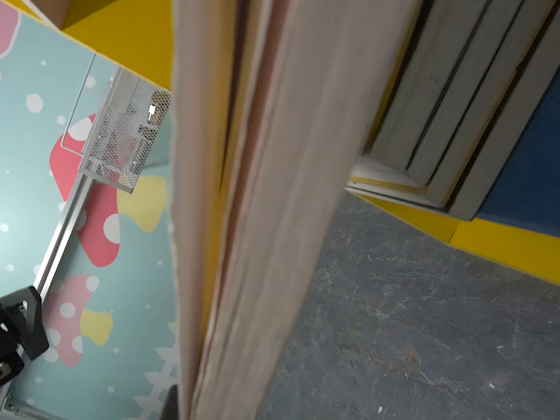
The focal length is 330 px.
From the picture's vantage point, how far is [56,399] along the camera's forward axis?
2.020ft

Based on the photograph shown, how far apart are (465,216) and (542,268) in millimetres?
150

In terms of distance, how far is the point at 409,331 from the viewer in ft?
1.197

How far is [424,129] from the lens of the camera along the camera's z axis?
16.1cm

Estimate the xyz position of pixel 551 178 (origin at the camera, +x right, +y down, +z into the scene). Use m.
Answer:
(0.104, -0.011, 0.159)

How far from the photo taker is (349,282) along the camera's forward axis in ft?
1.564

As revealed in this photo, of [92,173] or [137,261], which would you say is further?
[137,261]

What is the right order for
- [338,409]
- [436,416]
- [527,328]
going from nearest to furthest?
[527,328], [436,416], [338,409]

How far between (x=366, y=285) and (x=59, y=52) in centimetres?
61.6

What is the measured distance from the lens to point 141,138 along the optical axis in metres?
0.467

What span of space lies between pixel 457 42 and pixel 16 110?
66.8cm

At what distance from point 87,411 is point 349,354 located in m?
0.600

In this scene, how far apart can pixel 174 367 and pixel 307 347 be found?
1.168ft

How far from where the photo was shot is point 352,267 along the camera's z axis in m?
0.483

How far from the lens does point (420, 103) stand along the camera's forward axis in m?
0.157

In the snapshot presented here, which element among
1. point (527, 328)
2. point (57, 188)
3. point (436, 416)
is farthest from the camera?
point (57, 188)

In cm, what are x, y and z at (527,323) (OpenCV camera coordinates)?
(17.5, 7.9, 28.7)

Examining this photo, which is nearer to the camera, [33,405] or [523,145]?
[523,145]

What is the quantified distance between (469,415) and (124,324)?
58.6 centimetres

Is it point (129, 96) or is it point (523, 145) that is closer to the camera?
point (523, 145)

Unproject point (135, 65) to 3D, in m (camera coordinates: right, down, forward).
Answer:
(-0.114, -0.107, 0.246)

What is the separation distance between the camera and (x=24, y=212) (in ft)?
1.798

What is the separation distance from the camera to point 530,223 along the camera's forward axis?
15.8 centimetres
